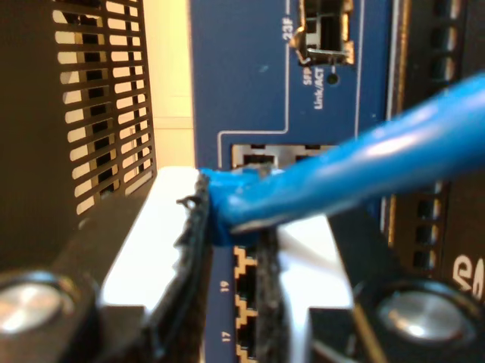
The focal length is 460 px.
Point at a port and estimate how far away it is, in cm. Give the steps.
Pixel: (322, 41)
Opposite edges: (295, 32), (349, 32)
Size in the image = 349 - 295 = 54 px
Physical size ≈ 1.3 cm
Depth = focal length * physical size / size in the image = 460 * 1.3 / 54 = 11.1 cm
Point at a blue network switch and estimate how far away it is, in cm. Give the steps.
Pixel: (258, 98)
Opposite edges: (193, 84), (386, 84)
Size in the image = 386 - 193 = 193 px
Physical size ≈ 4.8 cm
Depth = focal length * physical size / size in the image = 460 * 4.8 / 193 = 11.4 cm
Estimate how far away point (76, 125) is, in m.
0.387
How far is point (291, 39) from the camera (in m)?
0.115
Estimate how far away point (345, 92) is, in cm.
11.5
